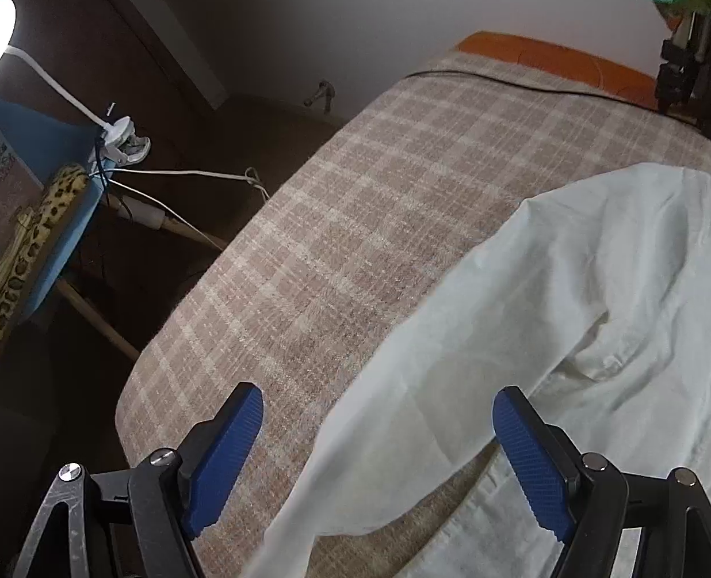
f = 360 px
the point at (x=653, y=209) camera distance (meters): 0.160
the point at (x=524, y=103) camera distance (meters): 0.267
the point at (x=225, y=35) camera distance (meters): 0.862
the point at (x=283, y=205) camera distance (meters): 0.307
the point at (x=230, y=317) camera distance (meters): 0.267
